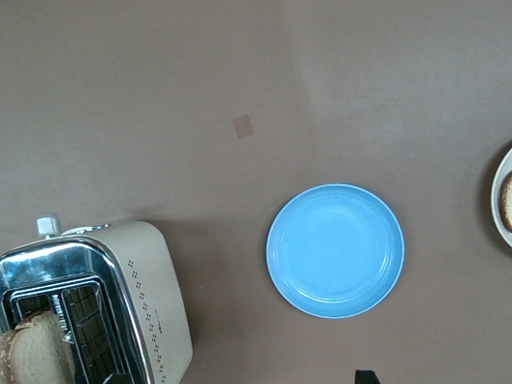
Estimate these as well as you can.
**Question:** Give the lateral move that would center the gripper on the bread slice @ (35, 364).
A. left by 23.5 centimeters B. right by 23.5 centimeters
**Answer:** A

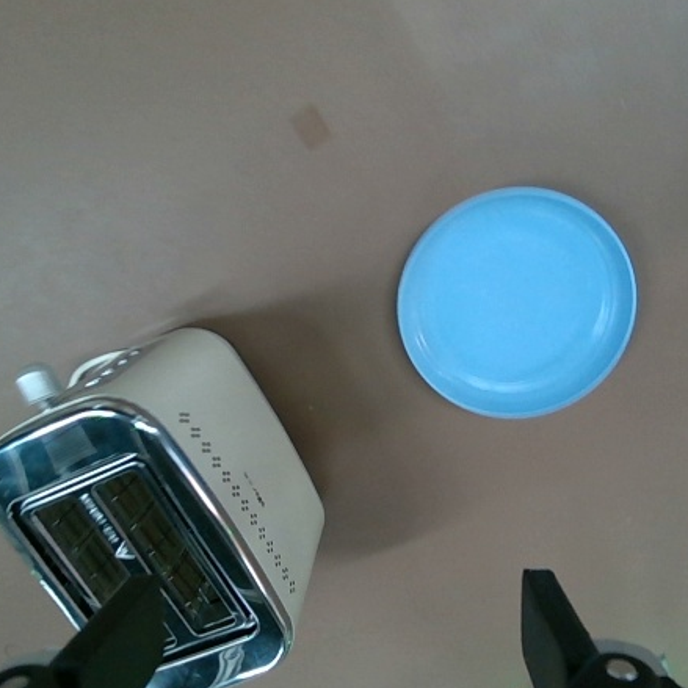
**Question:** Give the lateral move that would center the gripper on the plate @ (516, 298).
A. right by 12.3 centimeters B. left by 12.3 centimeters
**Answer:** A

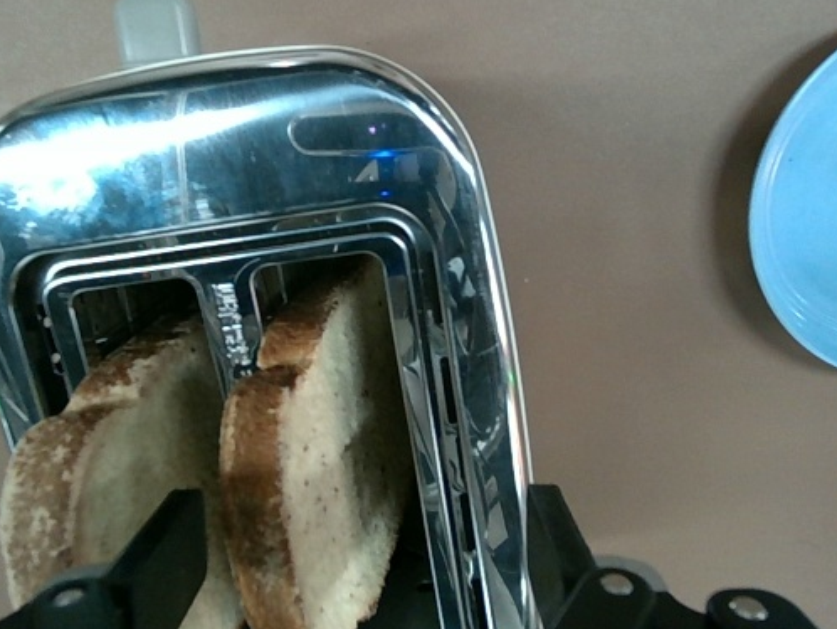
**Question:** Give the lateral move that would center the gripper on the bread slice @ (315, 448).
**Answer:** Left by 1.4 centimeters

